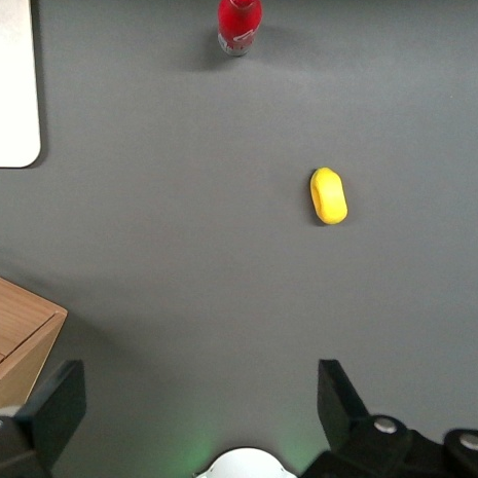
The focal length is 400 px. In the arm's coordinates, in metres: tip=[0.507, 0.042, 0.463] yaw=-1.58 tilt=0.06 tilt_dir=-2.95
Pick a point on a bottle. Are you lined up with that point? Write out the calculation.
Bottle: pixel (241, 9)
Where the gripper would land: (213, 211)
Offset right in the picture ≈ 0.038 m
Offset up in the picture ≈ 0.239 m
Picture right, in the arm's axes = (cos(yaw), sin(yaw)) = (cos(-1.58), sin(-1.58)) = (-0.009, -1.000)
Picture up, in the arm's axes = (-sin(yaw), cos(yaw)) = (1.000, -0.009)
Move = offset right × picture right + offset up × picture up = 0.038 × (-0.009, -1.000) + 0.239 × (1.000, -0.009) = (0.239, -0.040) m
Goal = tip + move = (0.507, 0.042) + (0.239, -0.040) = (0.746, 0.002) m
Distance to move = √(0.239² + (-0.040)²) = 0.242 m
Lined up (within 0.02 m)? 0.242 ≥ 0.02, so no
